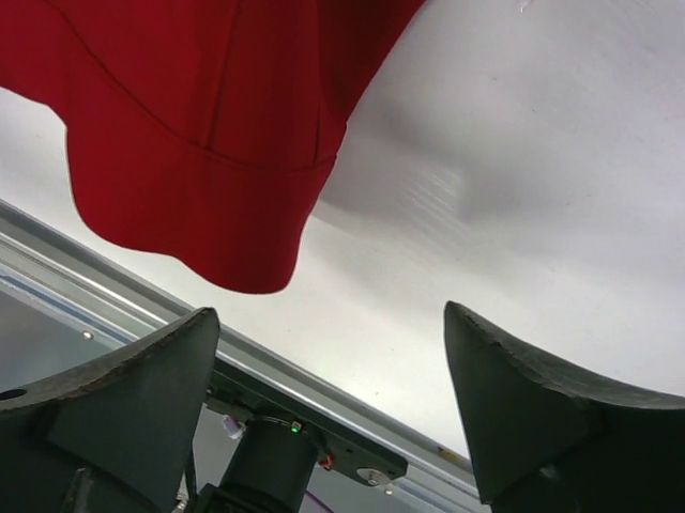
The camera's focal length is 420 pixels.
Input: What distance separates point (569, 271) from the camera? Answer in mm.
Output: 167
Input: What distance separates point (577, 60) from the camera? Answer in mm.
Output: 117
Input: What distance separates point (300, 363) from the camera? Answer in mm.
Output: 287
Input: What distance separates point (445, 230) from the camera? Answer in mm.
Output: 172
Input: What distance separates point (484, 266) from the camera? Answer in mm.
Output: 179
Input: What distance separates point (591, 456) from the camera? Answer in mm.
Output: 61
